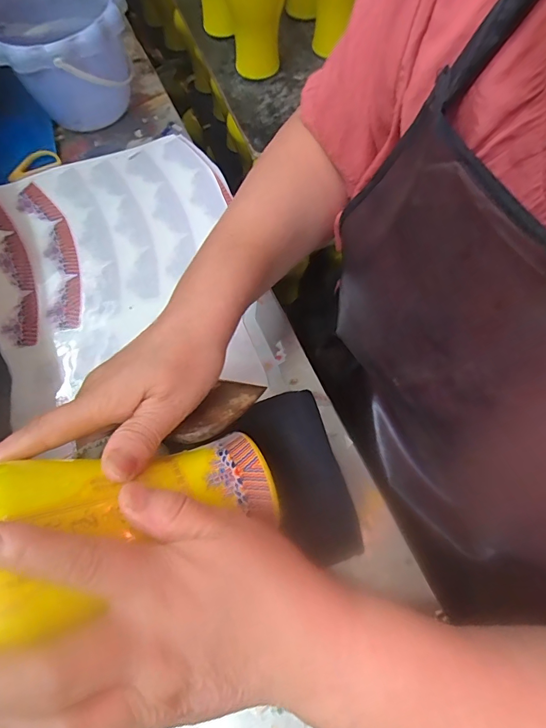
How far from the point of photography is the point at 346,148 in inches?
12.00

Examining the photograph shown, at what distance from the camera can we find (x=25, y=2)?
0.461 metres

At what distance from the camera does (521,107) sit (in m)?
0.178

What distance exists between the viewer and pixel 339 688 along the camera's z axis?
187 millimetres

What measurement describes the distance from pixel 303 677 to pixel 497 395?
15.8cm

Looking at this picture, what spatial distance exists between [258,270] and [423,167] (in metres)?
0.124

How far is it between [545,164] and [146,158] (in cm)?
44.7

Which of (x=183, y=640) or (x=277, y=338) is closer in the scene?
(x=183, y=640)

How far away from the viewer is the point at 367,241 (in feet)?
0.850

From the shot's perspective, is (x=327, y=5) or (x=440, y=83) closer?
(x=440, y=83)

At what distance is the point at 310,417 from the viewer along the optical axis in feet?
1.020

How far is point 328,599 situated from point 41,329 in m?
0.353

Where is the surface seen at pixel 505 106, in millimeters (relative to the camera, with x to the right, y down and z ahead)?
(98, -109, 180)

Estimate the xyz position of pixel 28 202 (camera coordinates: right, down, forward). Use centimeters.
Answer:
(-27.9, -18.4, 45.4)

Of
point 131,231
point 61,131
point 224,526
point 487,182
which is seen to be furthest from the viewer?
point 61,131

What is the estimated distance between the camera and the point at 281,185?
31.0 centimetres

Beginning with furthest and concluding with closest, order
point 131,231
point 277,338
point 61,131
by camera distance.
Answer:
1. point 61,131
2. point 131,231
3. point 277,338

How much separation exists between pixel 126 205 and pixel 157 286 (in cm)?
11.7

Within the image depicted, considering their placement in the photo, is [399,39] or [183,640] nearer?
[183,640]

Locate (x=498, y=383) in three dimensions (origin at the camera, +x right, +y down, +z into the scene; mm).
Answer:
(105, 9, 199)

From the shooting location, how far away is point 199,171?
47.6 centimetres

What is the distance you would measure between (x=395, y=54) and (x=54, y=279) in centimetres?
36.4

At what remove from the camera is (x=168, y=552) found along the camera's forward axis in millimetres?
187
